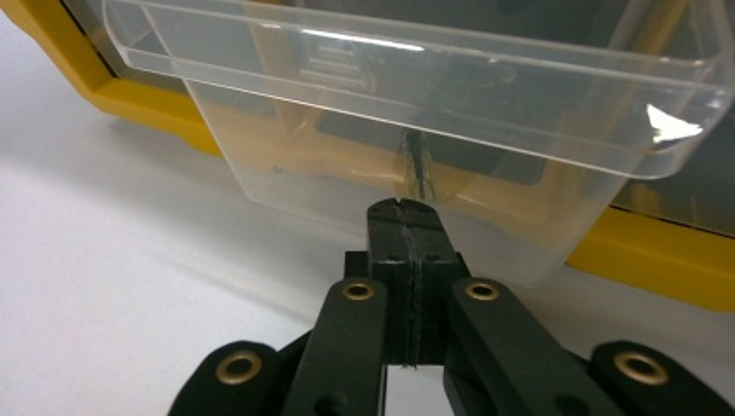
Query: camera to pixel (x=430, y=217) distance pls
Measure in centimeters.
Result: 9.7 cm
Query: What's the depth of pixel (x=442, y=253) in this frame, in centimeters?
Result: 8.0 cm
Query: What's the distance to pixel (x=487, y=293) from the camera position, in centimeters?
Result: 7.1 cm
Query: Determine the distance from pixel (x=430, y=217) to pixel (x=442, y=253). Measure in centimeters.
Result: 1.8 cm
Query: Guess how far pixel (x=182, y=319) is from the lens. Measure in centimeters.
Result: 14.6 cm
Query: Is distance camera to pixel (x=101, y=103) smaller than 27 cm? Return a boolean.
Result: true
